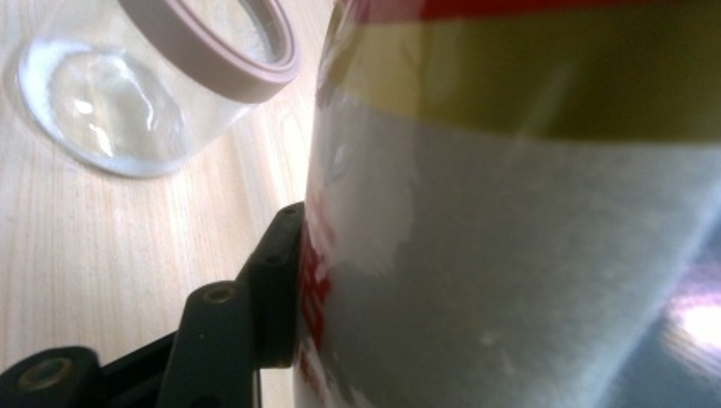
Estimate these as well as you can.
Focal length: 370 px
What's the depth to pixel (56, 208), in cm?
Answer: About 14.9 cm.
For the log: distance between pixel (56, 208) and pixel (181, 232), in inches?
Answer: About 2.1 in.
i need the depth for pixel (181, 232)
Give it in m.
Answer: About 0.191 m.
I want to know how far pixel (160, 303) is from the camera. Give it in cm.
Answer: About 16.8 cm.
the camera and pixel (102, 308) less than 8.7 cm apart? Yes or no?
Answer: No.
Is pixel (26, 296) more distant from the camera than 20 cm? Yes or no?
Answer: No.
